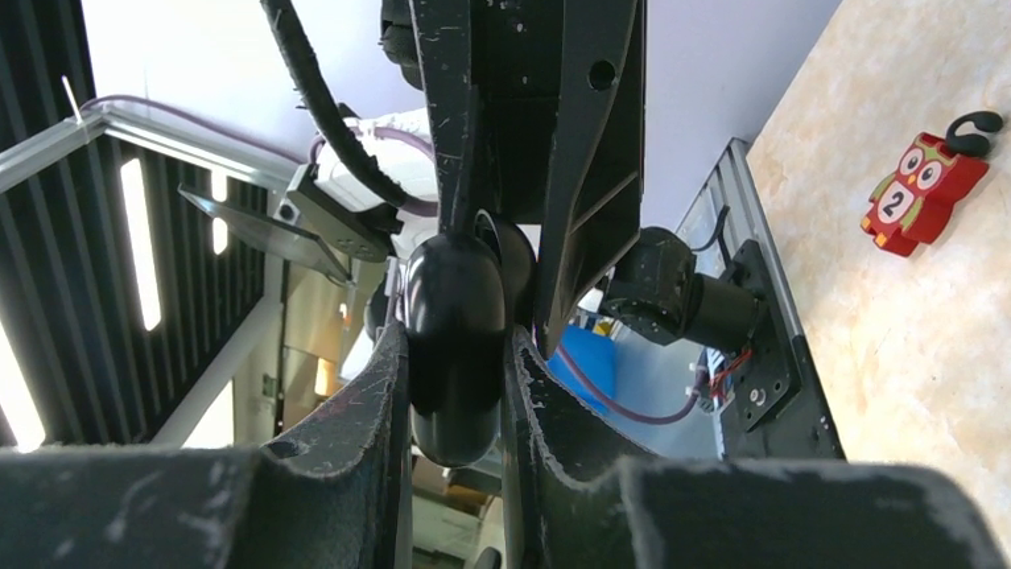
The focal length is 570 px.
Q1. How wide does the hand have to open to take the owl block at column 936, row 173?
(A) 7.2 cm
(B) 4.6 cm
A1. B

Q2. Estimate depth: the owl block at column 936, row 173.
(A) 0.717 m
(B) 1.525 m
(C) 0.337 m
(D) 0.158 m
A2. C

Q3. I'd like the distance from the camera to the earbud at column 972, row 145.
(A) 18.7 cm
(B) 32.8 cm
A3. B

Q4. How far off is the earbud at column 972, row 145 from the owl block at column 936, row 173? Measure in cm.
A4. 2.2 cm

